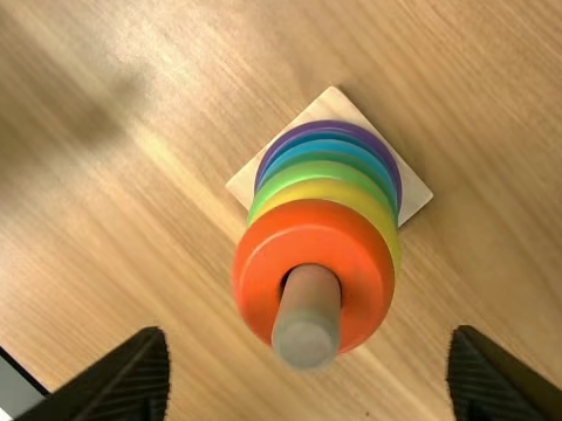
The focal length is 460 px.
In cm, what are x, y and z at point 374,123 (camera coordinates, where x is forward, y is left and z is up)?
(26.1, -5.4, 5.1)

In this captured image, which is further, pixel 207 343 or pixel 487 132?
pixel 207 343

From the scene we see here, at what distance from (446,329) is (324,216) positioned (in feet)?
0.656

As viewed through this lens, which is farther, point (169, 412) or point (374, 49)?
point (374, 49)

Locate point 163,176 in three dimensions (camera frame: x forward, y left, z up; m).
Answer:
(0.283, 0.072, 0.022)

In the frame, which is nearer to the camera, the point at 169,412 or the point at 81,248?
the point at 169,412

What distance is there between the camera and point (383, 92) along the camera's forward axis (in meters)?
0.256

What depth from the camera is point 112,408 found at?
64mm

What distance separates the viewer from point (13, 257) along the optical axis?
0.309 meters

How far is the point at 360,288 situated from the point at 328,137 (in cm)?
10.3

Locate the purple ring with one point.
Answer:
(330,125)

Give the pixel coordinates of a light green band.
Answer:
(319, 171)

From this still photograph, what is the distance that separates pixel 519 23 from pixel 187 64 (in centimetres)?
18.9

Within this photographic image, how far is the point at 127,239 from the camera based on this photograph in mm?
296

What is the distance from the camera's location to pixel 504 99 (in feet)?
0.814

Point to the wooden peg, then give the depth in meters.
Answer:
(309, 318), 0.093 meters

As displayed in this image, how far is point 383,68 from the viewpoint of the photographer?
252 millimetres

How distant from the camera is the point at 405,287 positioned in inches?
11.11

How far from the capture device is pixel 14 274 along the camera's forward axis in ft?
1.024

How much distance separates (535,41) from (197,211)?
219 mm
